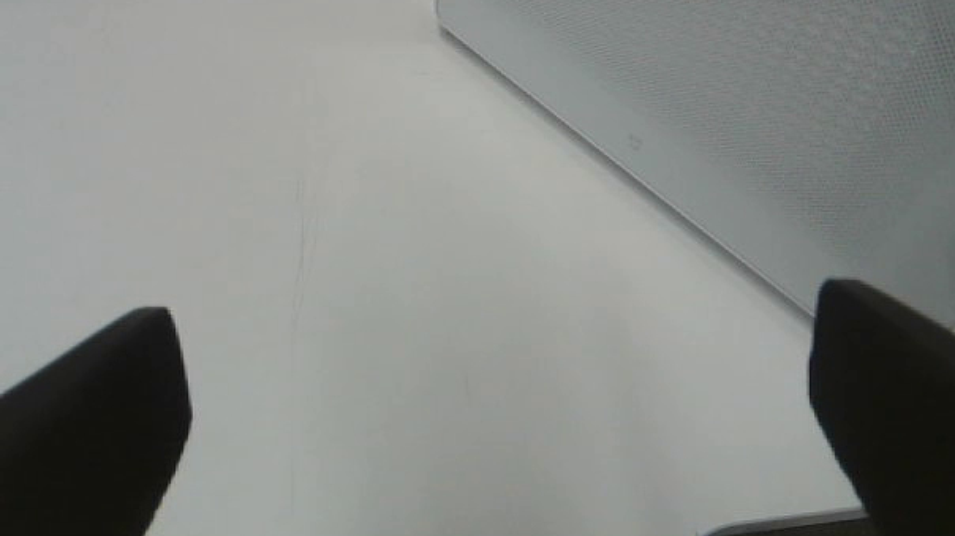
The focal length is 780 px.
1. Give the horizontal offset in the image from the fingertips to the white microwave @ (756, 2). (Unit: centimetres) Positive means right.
+10.9
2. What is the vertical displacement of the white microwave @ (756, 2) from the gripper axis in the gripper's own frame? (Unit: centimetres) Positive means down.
-1.7
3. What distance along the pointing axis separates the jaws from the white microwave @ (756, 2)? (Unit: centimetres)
22.5
